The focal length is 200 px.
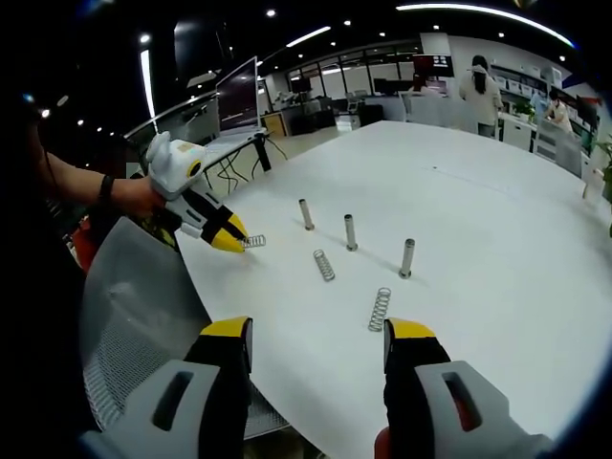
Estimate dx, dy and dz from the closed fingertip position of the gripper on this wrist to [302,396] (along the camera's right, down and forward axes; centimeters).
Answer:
(-1.5, 10.2, 2.9)

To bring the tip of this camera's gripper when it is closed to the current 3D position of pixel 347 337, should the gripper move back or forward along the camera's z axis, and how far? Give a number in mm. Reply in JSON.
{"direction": "forward", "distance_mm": 74}

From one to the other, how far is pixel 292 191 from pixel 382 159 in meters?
0.285

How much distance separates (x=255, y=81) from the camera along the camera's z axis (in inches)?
17.24

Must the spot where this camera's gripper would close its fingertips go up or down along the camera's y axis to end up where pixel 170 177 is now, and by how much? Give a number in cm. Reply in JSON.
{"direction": "up", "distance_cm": 13.0}

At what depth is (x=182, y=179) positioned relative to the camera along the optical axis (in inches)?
8.25

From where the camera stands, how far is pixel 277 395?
0.158 meters

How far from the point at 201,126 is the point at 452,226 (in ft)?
21.061

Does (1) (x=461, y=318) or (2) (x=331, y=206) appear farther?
(2) (x=331, y=206)

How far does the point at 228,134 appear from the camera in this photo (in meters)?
0.669

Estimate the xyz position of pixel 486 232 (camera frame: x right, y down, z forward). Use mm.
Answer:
(291, -1, 250)

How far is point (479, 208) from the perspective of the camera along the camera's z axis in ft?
0.972

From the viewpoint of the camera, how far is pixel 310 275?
279 millimetres

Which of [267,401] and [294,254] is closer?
[267,401]

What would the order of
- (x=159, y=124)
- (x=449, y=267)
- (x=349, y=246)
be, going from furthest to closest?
(x=159, y=124) → (x=349, y=246) → (x=449, y=267)

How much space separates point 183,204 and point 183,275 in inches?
8.53

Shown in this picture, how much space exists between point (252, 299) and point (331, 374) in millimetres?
150

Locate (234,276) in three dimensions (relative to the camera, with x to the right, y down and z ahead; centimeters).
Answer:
(-12.9, 7.1, 30.8)

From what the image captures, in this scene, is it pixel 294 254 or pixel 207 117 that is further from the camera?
pixel 207 117

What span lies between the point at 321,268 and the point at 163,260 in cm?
33.5

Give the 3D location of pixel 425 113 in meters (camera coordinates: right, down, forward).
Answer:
(0.685, -0.740, 0.951)

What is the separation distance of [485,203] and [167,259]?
68.6 centimetres

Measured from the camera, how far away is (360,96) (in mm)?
4528

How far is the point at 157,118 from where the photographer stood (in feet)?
12.551

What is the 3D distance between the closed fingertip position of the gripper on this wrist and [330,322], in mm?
102

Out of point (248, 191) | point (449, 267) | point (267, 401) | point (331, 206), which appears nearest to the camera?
point (267, 401)

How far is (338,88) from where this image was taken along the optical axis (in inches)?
185.82
